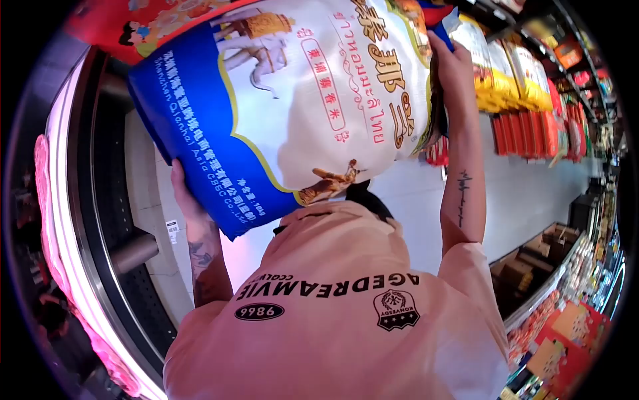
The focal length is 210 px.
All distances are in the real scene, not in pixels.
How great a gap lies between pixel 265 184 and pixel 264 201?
1.05 inches

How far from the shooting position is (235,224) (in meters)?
0.262

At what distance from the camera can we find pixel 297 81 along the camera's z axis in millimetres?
174

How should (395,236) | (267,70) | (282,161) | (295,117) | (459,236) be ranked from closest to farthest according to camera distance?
(267,70) → (295,117) → (282,161) → (459,236) → (395,236)

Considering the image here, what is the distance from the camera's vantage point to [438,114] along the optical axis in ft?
0.851

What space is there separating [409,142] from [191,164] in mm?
283

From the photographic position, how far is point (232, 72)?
0.153 metres

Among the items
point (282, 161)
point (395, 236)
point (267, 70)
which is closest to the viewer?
point (267, 70)

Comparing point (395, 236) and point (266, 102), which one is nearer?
point (266, 102)

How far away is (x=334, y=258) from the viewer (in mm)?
276

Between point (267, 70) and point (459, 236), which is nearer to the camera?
point (267, 70)

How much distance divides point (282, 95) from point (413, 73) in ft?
0.566

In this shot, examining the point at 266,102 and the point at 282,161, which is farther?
the point at 282,161

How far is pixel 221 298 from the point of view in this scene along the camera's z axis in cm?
30.4

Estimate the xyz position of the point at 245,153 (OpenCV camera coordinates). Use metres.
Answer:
(-0.079, -0.053, 0.200)

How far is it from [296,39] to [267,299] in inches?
11.04

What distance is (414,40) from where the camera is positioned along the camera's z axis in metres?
0.182

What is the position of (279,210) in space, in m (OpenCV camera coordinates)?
(-0.055, 0.009, 0.264)

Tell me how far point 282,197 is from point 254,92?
0.126 metres

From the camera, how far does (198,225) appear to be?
0.264 m

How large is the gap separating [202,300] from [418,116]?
1.524ft

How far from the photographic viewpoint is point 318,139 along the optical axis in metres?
0.213

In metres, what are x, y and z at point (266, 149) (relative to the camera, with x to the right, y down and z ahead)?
(-0.058, -0.056, 0.203)
